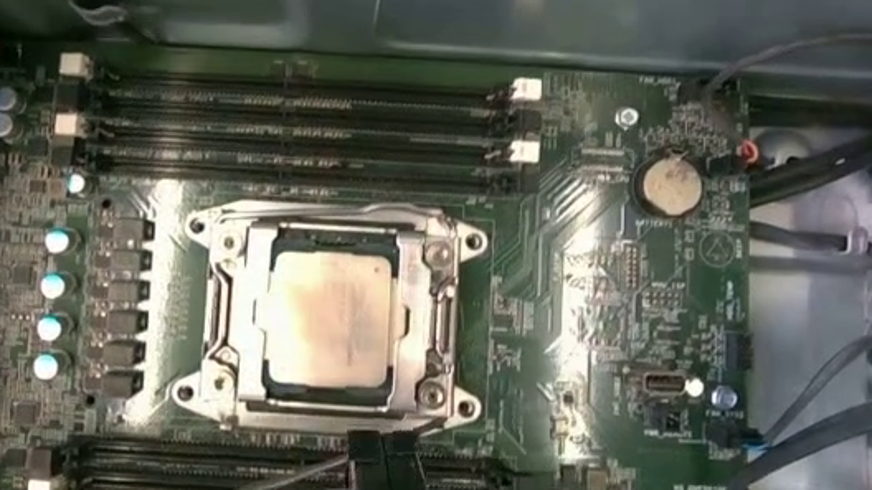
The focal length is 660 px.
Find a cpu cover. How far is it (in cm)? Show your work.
Position in the image: (435, 320)
Endpoints: (206, 313), (457, 321)
Size in the image = √((457 − 206)² + (321 − 313)²) = 251 px
Physical size ≈ 8.2 cm
Distance from the camera = focal length × physical size / size in the image = 660 × 8.2 / 251 = 21.6 cm
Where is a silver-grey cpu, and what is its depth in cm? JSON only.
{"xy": [326, 320], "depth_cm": 21.3}
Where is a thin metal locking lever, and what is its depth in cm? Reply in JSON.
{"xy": [294, 477], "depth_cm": 21.0}
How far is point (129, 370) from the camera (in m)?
0.218
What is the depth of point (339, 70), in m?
0.228
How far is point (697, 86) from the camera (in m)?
0.229
